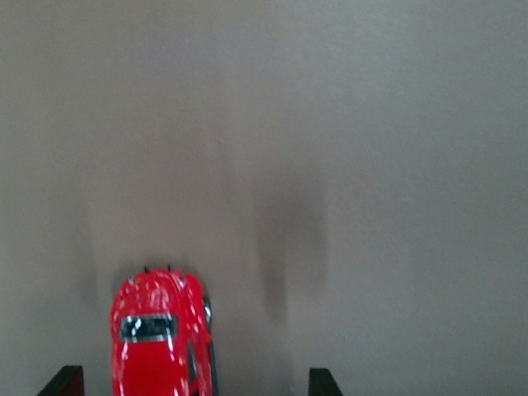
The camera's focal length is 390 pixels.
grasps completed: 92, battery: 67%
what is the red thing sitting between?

it's between the two dark gripper tips.

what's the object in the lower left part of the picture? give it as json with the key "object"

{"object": "toy car"}

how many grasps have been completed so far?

92 grasps

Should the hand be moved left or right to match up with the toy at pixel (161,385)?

Left

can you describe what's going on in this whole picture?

a shiny red toy car sits on a plain greyish surface, partly cut off by the bottom edge of the photo. two dark gripper tips poke in along the bottom, one on either side of the car. the rest of the surface is empty apart from some soft shadows and reflections.

